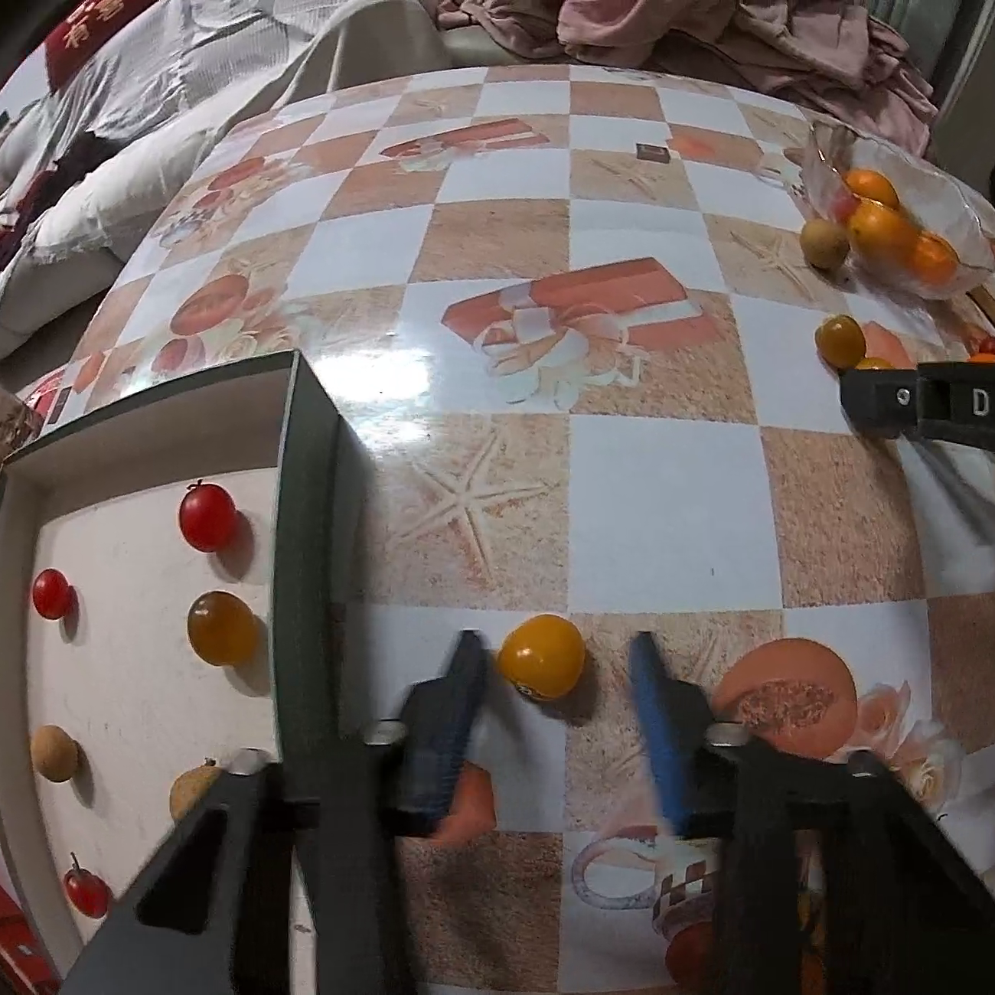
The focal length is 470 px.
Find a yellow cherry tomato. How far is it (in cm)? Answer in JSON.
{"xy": [542, 656], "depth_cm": 11.0}
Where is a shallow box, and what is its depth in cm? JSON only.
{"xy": [299, 490], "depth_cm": 11.6}
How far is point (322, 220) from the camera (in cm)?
18.8
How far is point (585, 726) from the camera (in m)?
0.120
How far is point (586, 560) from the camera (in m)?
0.135
